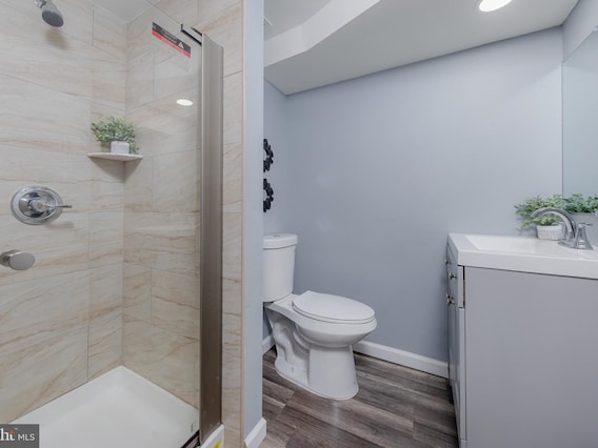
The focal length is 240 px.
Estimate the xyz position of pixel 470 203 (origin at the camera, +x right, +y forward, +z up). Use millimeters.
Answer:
(1062, 1497, 128)

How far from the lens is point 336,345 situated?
1.37 metres

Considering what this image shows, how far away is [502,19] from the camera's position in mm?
1240

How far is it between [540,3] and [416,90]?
62 centimetres

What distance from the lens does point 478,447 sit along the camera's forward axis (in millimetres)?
922

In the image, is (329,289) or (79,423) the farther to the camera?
(329,289)

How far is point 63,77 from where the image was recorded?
1194 mm

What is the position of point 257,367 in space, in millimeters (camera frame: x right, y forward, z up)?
(-189, 1114, -653)

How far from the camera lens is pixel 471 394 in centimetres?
93

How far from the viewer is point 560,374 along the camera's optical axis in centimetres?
81

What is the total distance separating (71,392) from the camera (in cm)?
124

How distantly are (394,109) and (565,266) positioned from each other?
51.8 inches

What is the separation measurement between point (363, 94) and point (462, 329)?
5.32 feet

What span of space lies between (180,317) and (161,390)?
0.42 meters

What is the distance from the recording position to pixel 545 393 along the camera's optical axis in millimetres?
833

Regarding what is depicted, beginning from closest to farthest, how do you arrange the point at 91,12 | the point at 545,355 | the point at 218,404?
the point at 545,355 < the point at 218,404 < the point at 91,12

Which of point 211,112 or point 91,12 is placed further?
point 91,12

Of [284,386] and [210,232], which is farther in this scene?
[284,386]

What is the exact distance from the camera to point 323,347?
4.72 ft

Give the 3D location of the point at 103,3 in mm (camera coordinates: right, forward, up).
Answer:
(-1009, 1278, 1140)

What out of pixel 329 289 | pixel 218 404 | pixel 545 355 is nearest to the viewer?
pixel 545 355

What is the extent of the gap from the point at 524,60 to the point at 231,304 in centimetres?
204

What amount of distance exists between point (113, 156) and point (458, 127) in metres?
2.00
